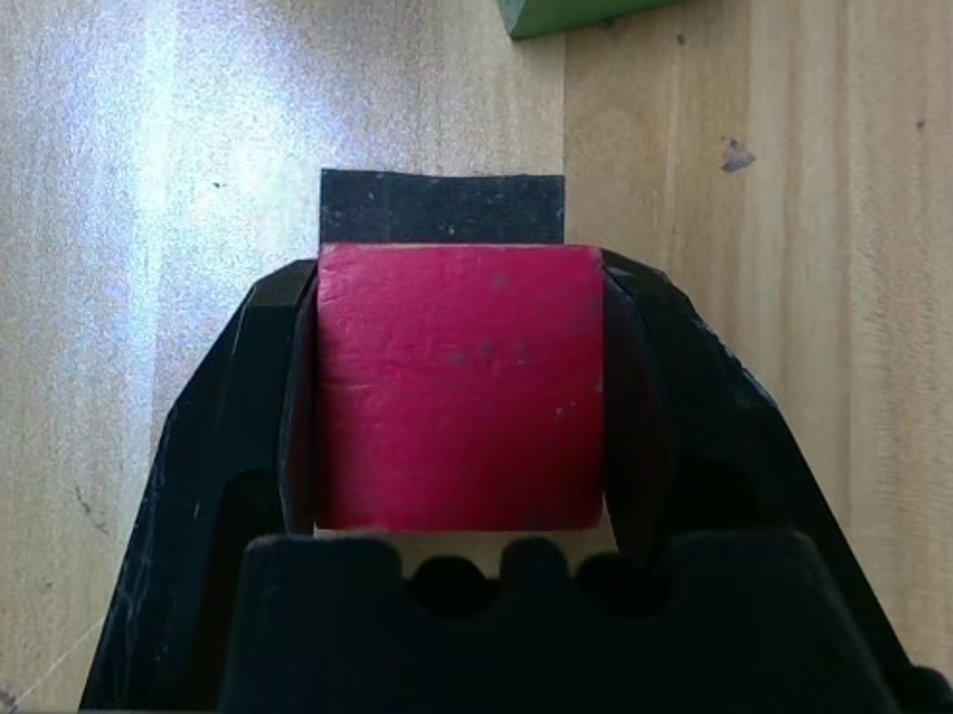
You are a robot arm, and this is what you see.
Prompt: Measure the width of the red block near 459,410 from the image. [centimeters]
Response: I'd say 3.9 centimeters.

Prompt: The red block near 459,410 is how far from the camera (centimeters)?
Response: Its depth is about 10.6 centimeters.

